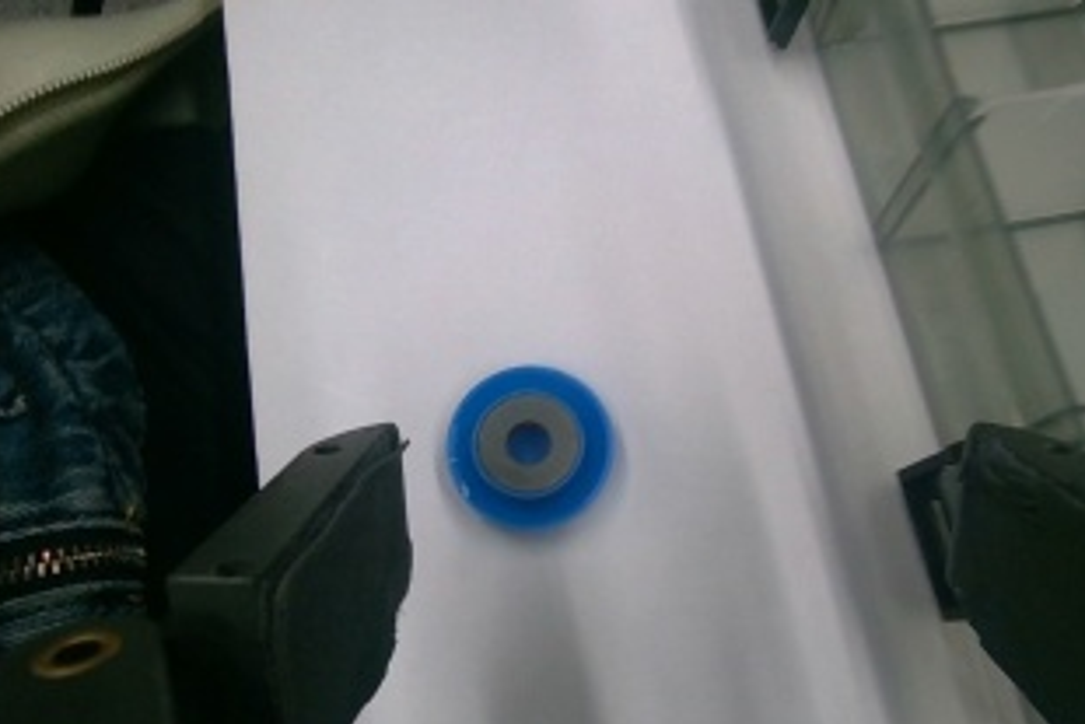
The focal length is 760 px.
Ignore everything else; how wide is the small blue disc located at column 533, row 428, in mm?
27 mm
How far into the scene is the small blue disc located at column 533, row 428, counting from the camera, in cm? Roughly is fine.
13 cm
